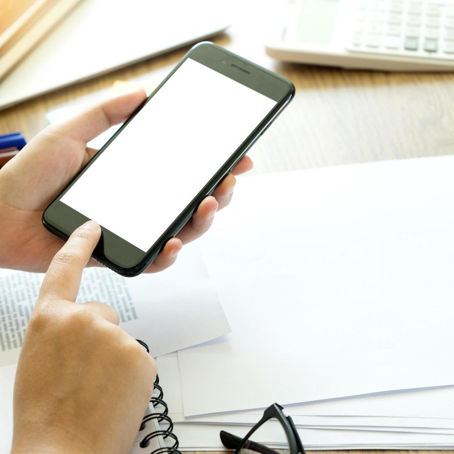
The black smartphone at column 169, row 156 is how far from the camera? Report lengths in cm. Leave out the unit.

49.6

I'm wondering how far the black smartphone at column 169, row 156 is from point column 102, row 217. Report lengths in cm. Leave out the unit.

5.1

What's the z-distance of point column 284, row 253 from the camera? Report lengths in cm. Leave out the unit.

50.5

